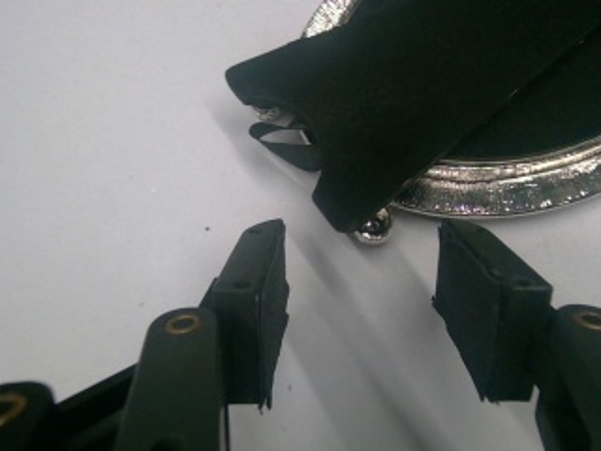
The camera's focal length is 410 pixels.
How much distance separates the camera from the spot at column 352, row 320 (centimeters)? 11.4 cm.
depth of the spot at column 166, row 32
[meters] 0.167 m.
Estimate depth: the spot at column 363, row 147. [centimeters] 11.5 cm.
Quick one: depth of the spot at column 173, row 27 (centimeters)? 16.8 cm.
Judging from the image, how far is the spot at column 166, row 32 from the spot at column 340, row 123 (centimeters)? 9.4 cm.
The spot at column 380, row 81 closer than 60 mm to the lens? No.
